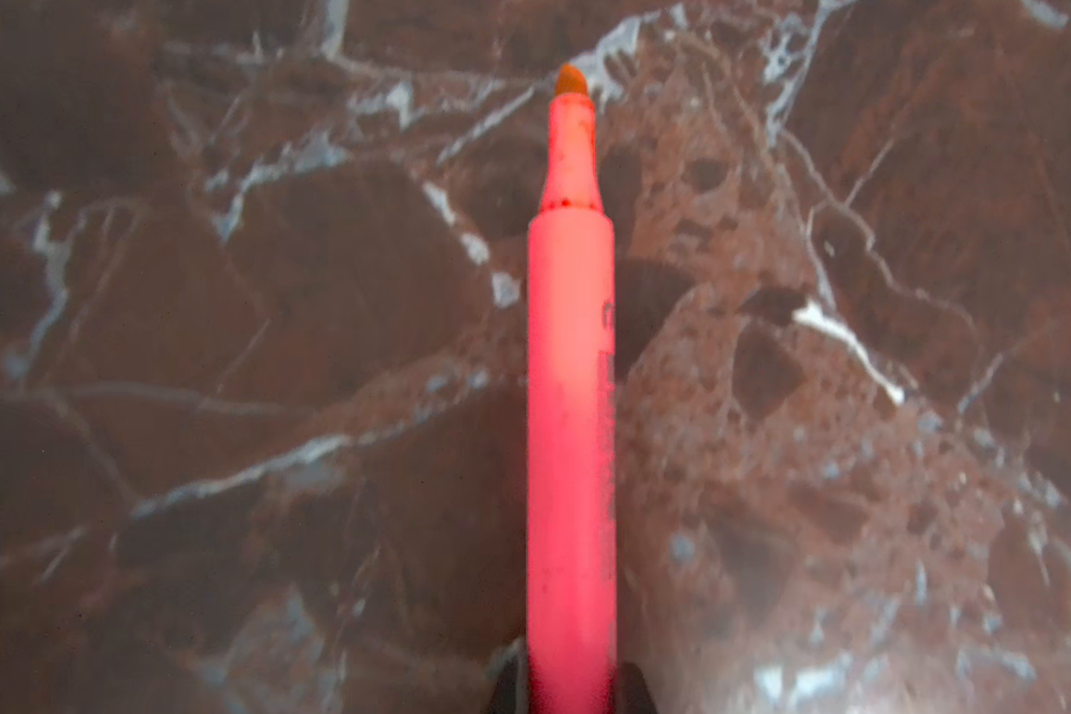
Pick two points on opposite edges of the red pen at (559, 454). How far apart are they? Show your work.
Physical size ~ 1.4 cm
Edges: (528, 454), (613, 454)
Size in the image = 613 - 528 = 85 px
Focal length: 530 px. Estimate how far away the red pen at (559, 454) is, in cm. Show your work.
Distance from the camera = focal length * physical size / size in the image = 530 * 1.4 / 85 = 8.7 cm
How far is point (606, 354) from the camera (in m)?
0.088
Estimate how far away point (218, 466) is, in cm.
10.1
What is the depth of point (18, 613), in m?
0.099
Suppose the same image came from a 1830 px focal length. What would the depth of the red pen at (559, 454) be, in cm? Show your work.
Distance from the camera = focal length * physical size / size in the image = 1830 * 1.4 / 85 = 30.1 cm
